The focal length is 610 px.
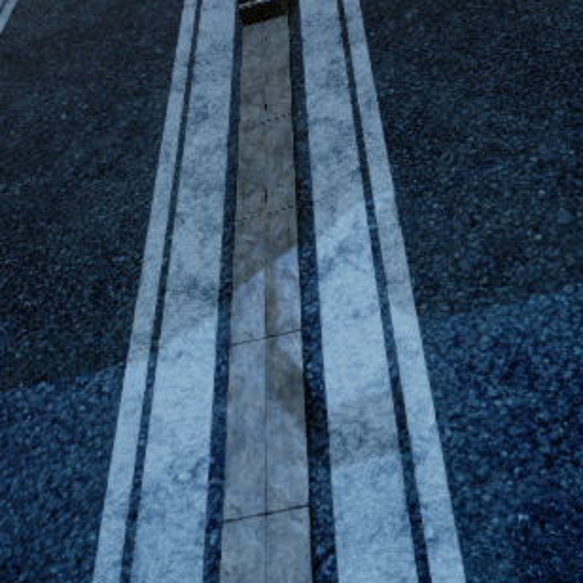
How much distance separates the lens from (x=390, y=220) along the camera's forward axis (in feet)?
15.6

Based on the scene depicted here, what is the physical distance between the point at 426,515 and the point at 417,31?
190 inches

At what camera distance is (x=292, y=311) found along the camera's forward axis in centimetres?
456

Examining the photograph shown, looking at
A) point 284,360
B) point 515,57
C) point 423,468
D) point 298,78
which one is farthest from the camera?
point 298,78

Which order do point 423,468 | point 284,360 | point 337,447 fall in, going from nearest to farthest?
point 423,468, point 337,447, point 284,360

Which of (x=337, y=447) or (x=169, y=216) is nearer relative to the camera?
(x=337, y=447)

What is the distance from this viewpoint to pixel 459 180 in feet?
15.6

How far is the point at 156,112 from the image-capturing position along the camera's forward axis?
6.71 m

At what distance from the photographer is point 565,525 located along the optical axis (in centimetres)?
314

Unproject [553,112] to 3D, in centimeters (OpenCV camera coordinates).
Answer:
(224, -153, 483)

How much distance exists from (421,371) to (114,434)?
2201 mm

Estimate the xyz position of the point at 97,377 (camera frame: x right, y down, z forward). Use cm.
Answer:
(-142, 64, 487)

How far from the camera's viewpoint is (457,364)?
3882 mm

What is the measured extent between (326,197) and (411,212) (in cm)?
80

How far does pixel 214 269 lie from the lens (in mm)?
5142

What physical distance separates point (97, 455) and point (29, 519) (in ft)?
1.82

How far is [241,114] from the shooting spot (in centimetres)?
617

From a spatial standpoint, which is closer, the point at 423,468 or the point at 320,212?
the point at 423,468

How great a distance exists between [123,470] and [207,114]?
3685mm

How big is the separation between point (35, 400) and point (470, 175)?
3.80 metres

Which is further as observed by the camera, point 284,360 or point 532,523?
point 284,360

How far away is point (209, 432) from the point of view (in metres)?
4.29

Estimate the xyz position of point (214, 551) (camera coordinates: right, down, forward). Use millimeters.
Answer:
(-427, 1557, 3806)
